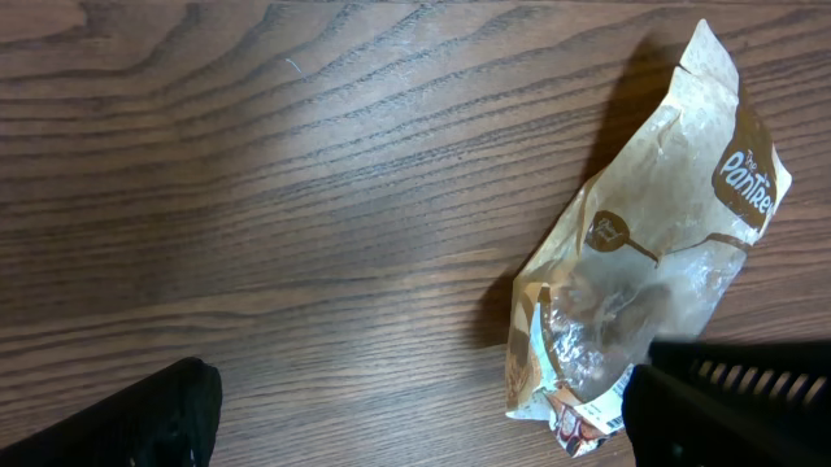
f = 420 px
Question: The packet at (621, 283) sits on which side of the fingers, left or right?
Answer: right

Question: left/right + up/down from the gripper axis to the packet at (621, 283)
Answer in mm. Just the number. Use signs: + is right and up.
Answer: [109, -50]

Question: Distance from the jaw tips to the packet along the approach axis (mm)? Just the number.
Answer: 119

